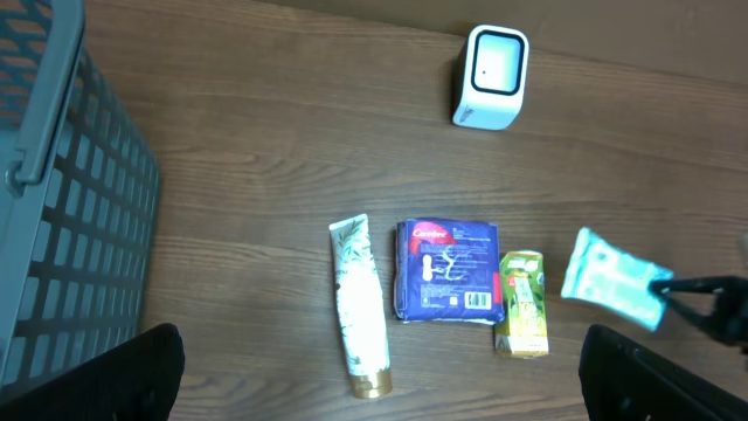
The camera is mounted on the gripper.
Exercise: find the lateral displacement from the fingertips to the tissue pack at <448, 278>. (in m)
Right 0.086 m.
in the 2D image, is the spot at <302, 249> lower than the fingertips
No.
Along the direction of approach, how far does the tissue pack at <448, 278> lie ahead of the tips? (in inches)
About 12.0 in.
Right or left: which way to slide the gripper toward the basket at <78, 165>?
Left.
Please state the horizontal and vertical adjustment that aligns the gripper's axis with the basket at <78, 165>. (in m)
Left 0.222 m, then down 0.020 m.
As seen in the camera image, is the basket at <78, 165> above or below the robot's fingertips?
Above.
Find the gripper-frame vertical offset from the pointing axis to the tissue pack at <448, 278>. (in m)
Down 0.202 m.
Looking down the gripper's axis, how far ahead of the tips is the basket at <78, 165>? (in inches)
About 7.7 in.
